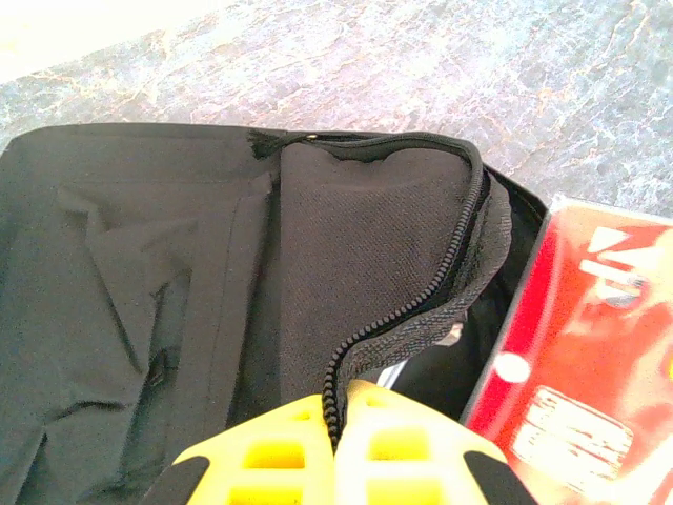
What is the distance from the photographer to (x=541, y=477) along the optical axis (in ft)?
0.589

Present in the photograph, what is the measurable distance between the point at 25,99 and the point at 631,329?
1.863 ft

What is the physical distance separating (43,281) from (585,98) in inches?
21.48

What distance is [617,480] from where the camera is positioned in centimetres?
16.6

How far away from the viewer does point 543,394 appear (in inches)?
7.27

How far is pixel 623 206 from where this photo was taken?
412mm

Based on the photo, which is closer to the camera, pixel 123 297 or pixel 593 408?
pixel 593 408

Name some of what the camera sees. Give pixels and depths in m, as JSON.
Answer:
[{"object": "red packet", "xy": [589, 358], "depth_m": 0.178}]

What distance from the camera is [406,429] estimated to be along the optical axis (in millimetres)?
71

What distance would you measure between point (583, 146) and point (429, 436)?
0.461 m

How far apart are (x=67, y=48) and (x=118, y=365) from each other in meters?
0.378

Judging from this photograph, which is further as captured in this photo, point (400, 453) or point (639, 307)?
point (639, 307)

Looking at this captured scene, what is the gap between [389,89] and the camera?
0.449 m

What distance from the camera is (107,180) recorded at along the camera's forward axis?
1.078 ft

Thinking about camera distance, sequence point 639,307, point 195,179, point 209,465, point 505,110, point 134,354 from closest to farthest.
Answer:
point 209,465 → point 639,307 → point 134,354 → point 195,179 → point 505,110

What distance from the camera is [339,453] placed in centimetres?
6.5

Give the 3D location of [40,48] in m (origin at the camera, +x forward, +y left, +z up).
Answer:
(0.449, 0.319, 0.224)

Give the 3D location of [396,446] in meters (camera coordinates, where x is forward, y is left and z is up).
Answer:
(0.072, -0.011, -0.034)
